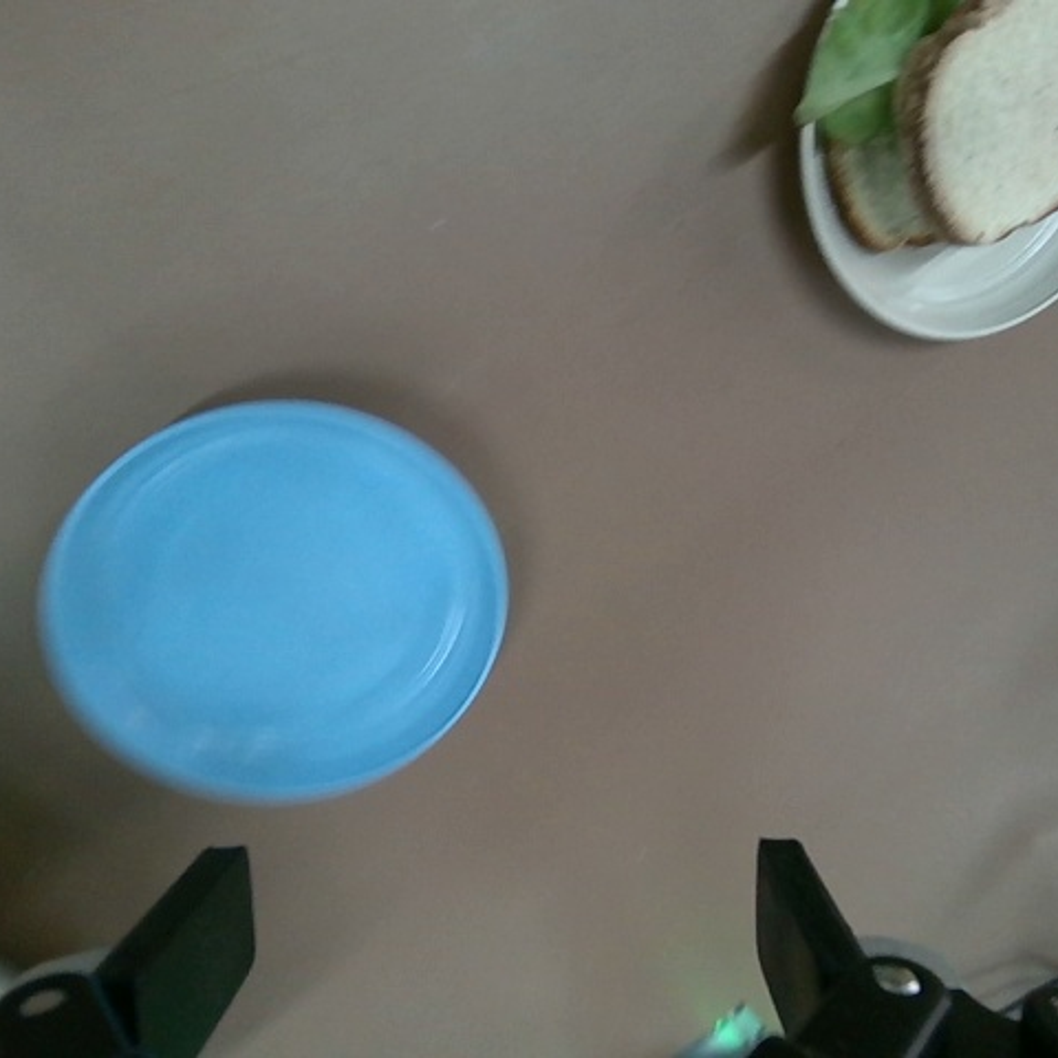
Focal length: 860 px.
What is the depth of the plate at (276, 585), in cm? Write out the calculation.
Physical size ≈ 20.3 cm
Edges: (40, 601), (505, 601)
Apparent size = 505 - 40 = 465 px
Distance = focal length × physical size / apparent size = 860 × 20.3 / 465 = 37.5 cm
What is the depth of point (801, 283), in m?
0.427
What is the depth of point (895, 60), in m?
0.362
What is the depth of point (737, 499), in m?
0.461
